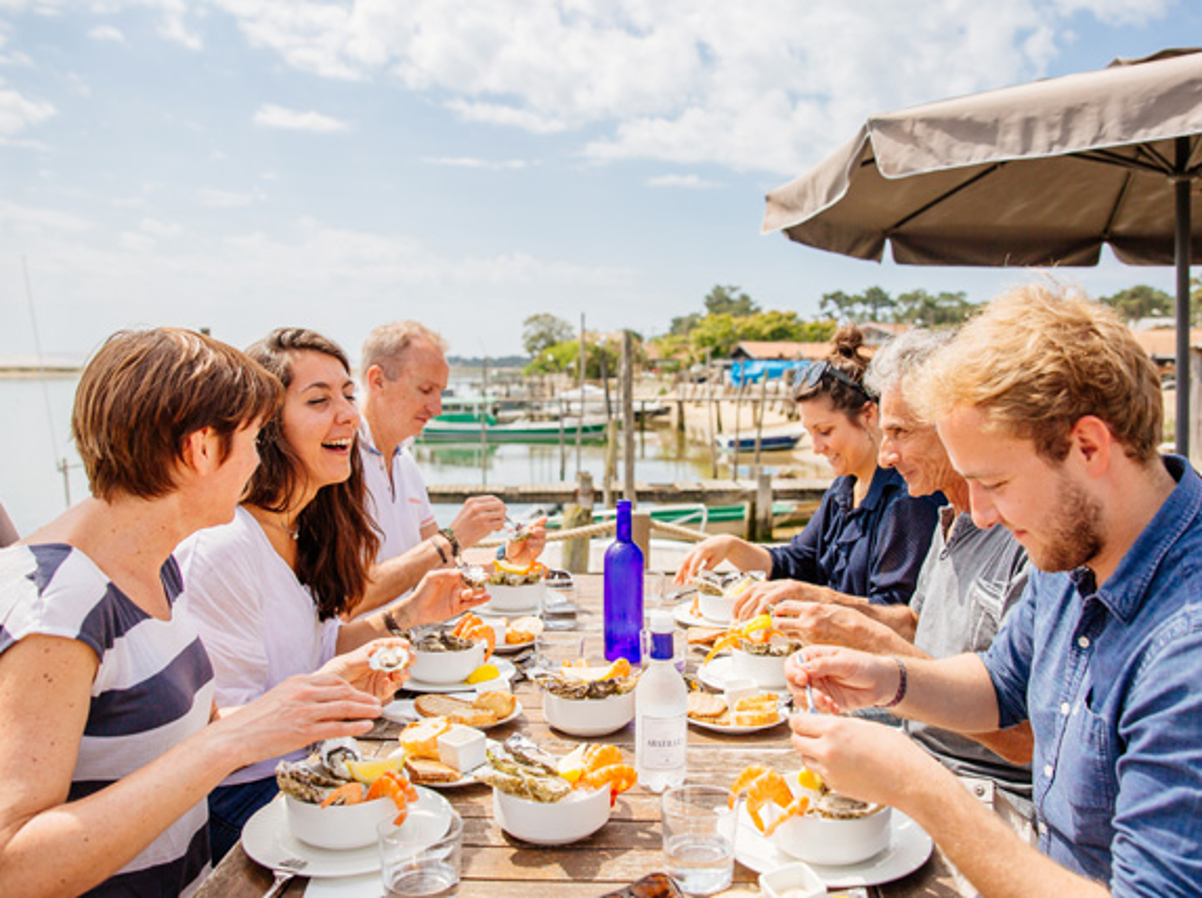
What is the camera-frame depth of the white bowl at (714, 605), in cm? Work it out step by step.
Edge pixels: (697, 605), (733, 610)
Real size parallel to the image plane ~ 12.1 cm
Apparent size = sqrt((733 - 697)**2 + (610 - 605)**2) = 36 px
Focal length ~ 820 px
Depth = focal length * real size / apparent size = 820 * 12.1 / 36 = 275.6 cm
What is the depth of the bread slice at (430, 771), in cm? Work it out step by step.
Edge pixels: (406, 770), (462, 773)
Real size parallel to the image plane ~ 10.9 cm
Apparent size = sqrt((462 - 406)**2 + (773 - 770)**2) = 56 px
Depth = focal length * real size / apparent size = 820 * 10.9 / 56 = 159.6 cm
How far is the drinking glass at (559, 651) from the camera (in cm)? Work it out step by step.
Edge pixels: (534, 651), (583, 651)
Real size parallel to the image plane ~ 12.0 cm
Apparent size = 583 - 534 = 49 px
Depth = focal length * real size / apparent size = 820 * 12.0 / 49 = 200.8 cm
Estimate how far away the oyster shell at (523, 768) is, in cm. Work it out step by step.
Edge pixels: (490, 746), (568, 795)
Real size parallel to the image plane ~ 15.9 cm
Apparent size = sqrt((568 - 490)**2 + (795 - 746)**2) = 92 px
Depth = focal length * real size / apparent size = 820 * 15.9 / 92 = 141.7 cm
